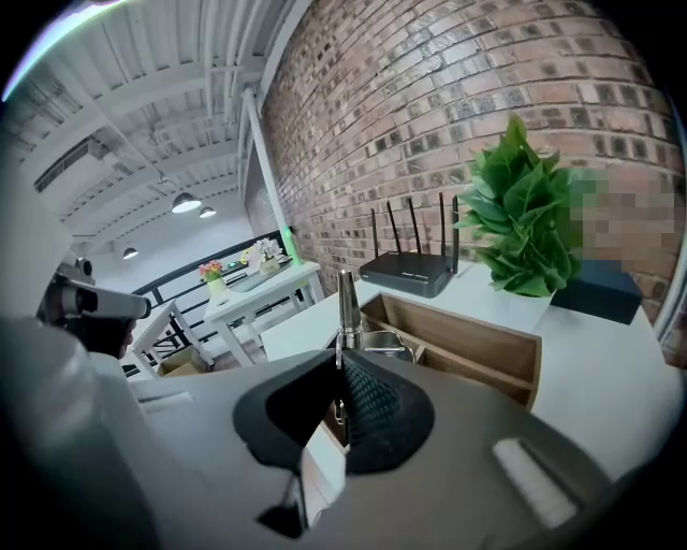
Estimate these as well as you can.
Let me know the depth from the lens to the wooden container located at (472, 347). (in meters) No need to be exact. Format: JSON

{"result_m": 0.13}

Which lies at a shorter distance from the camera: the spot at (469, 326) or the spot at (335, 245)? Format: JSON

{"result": "spot at (469, 326)"}

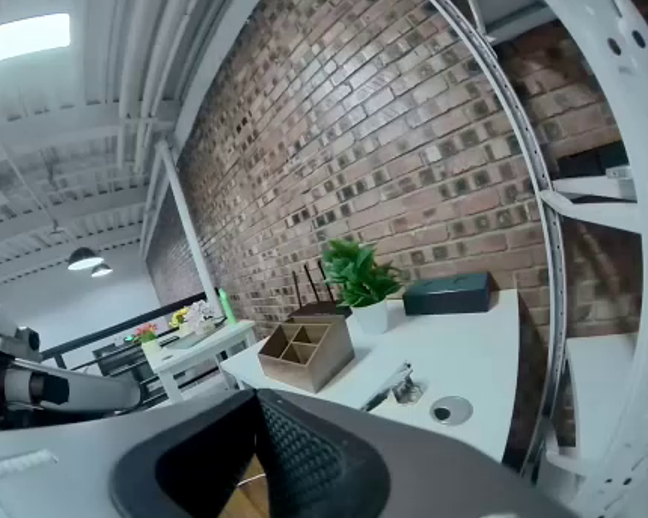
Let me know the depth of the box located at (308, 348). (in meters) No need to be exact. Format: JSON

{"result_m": 0.49}

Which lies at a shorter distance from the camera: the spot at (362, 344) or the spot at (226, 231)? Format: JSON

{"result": "spot at (362, 344)"}

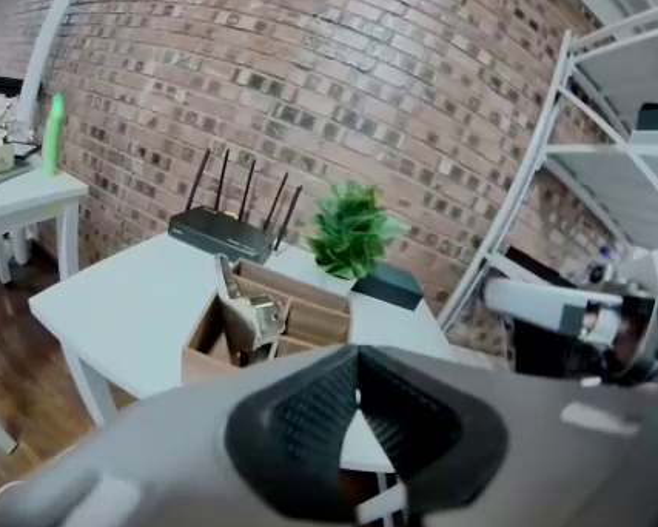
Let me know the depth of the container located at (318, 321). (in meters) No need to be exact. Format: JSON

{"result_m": 0.34}

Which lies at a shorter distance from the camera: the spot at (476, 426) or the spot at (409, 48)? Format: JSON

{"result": "spot at (476, 426)"}

